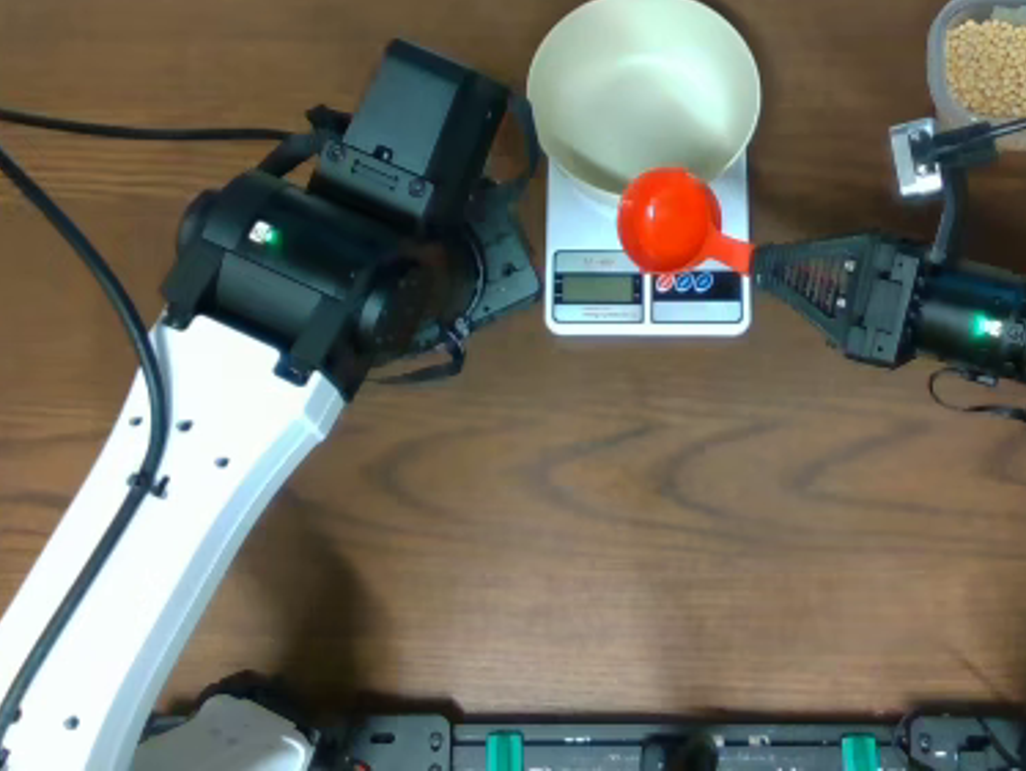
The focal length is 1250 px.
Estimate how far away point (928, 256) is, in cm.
65.0
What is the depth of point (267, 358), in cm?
43.5
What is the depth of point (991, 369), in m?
0.653
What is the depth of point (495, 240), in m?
0.622
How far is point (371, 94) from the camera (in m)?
0.504
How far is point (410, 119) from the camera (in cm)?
50.1
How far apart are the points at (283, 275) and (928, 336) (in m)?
0.362
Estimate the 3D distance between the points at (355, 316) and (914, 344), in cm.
33.9
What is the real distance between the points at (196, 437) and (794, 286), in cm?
38.2
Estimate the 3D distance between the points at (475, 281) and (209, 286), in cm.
18.3
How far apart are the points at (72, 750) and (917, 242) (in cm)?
48.1
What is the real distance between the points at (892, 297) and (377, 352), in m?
0.327
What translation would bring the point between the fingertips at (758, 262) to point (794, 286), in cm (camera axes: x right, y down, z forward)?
1.8, 1.4, -1.7
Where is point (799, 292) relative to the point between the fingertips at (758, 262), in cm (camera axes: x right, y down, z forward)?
2.0, 1.7, -1.9
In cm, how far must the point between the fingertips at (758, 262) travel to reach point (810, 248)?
3.5
